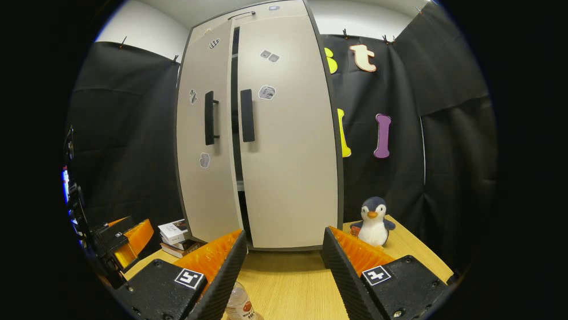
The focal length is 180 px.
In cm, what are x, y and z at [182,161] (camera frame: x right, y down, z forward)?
(-30.5, 0.0, 45.7)

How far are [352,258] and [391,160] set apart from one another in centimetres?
105.9

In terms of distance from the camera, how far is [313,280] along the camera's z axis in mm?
391

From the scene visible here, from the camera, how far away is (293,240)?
430mm

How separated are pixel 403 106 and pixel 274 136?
101.7 centimetres

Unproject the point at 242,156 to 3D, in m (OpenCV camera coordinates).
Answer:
(-0.103, -0.011, 0.430)

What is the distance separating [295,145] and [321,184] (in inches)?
4.97

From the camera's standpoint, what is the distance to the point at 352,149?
0.953m

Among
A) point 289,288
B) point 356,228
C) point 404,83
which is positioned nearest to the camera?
point 289,288

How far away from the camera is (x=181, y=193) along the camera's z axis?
470 millimetres

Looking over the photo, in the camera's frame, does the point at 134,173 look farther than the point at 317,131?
Yes

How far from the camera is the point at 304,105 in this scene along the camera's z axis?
0.418 m

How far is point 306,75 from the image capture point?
412 mm

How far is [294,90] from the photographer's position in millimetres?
415

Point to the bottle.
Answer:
(241, 307)

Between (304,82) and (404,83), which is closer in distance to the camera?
(304,82)

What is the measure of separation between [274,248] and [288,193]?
0.197 meters

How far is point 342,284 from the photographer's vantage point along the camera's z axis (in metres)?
0.077
